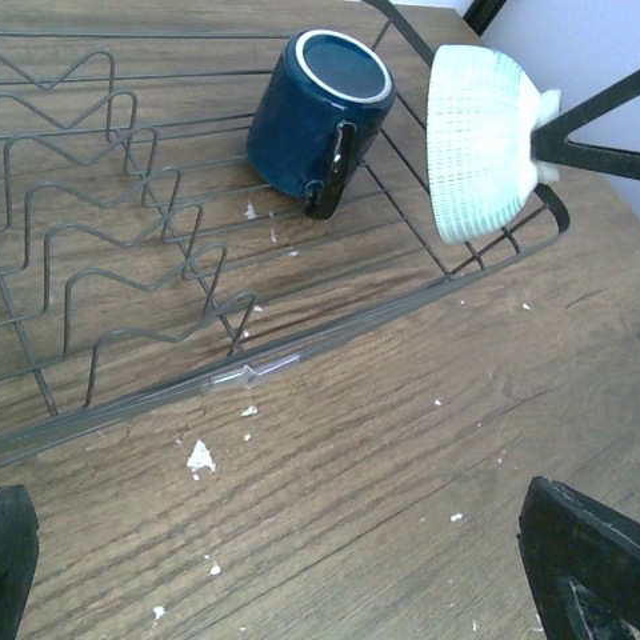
Prompt: Which way should the gripper move sideways to get away from the blue mug located at (x=312, y=114), left or right?
Response: left

Prompt: Could you check if the blue mug located at (x=312, y=114) is to the left or right of the bowl located at (x=482, y=140) in this image?
Response: left

